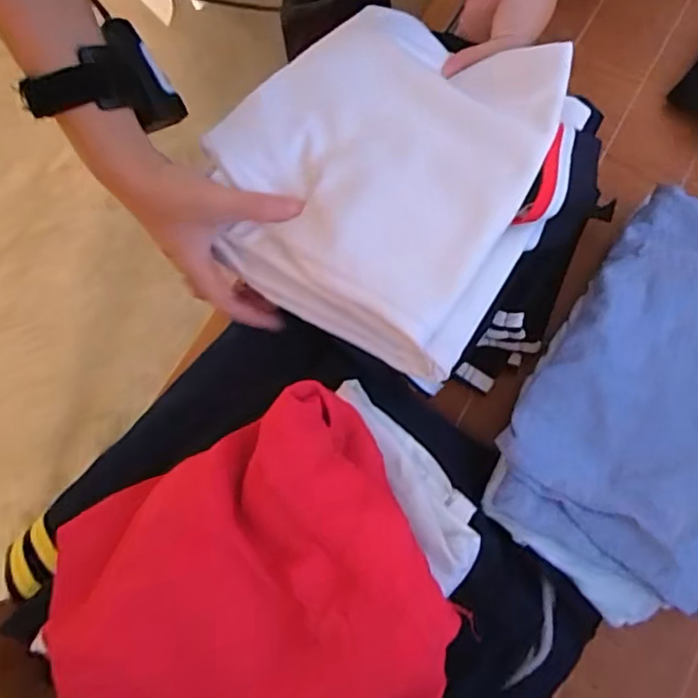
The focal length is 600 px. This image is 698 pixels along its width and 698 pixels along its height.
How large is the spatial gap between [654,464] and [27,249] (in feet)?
3.159

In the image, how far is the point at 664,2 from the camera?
1.623 feet

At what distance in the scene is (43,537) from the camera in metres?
0.455

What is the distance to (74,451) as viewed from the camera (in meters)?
0.933

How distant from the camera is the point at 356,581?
309 millimetres

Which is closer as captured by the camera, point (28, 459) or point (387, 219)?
point (387, 219)

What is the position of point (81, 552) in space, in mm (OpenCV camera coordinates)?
(-140, 107, 379)

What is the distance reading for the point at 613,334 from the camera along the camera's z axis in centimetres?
36.8

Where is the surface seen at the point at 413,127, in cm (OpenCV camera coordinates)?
(4.4, -14.6, 37.5)

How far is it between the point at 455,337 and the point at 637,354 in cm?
12.1

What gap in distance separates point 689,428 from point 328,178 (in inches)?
10.83

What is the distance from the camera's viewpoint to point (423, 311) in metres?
0.337

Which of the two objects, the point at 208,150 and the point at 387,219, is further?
the point at 208,150

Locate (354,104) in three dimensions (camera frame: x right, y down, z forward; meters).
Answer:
(0.006, -0.166, 0.391)

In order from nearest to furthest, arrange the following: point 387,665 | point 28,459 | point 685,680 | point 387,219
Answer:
point 387,665 → point 387,219 → point 685,680 → point 28,459

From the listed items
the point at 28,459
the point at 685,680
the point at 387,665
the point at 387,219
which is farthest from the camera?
the point at 28,459

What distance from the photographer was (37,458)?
0.945 meters

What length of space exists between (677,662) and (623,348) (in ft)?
0.719

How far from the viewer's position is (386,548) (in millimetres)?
316

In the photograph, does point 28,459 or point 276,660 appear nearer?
point 276,660

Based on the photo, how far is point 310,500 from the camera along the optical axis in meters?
0.319

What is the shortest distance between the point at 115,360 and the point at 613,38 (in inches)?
30.80

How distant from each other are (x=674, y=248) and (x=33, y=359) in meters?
0.915
